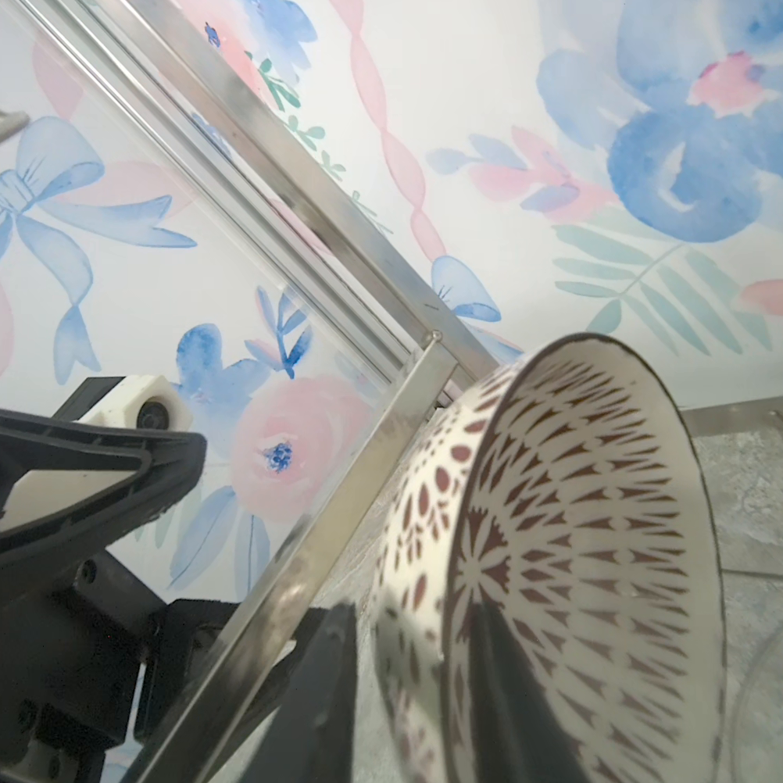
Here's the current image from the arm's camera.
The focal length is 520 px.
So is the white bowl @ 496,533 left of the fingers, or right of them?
right
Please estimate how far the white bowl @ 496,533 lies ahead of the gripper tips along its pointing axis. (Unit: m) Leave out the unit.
0.03
